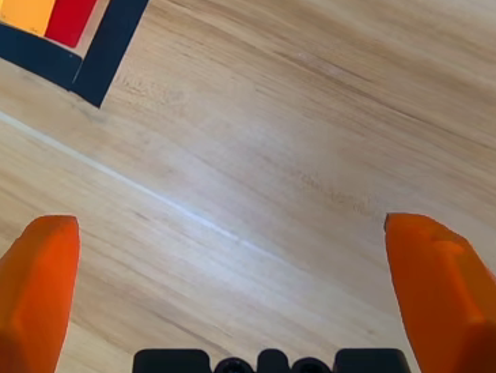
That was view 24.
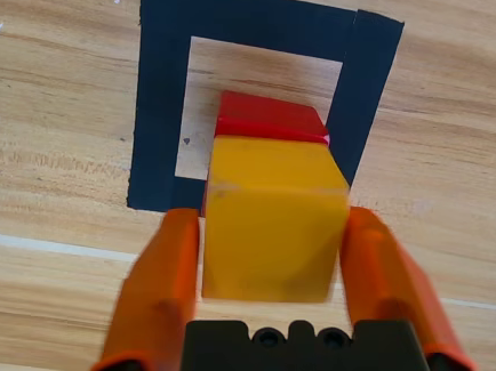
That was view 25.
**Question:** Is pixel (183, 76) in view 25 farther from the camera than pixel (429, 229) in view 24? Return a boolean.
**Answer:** True

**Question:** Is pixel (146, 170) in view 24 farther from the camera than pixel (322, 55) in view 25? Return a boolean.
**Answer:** True

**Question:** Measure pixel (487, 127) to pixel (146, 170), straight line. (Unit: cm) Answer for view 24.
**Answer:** 17.7cm.

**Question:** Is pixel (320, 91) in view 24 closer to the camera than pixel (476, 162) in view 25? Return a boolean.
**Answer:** False

